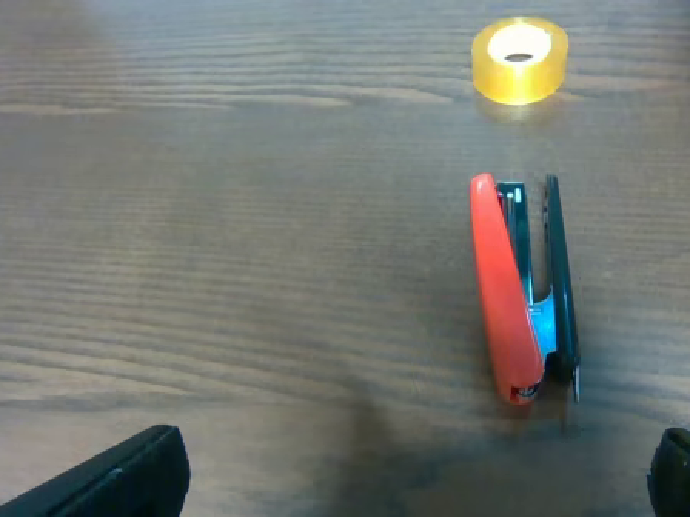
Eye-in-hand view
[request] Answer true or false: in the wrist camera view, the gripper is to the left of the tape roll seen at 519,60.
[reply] true
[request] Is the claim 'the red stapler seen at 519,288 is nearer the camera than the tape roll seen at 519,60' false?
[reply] no
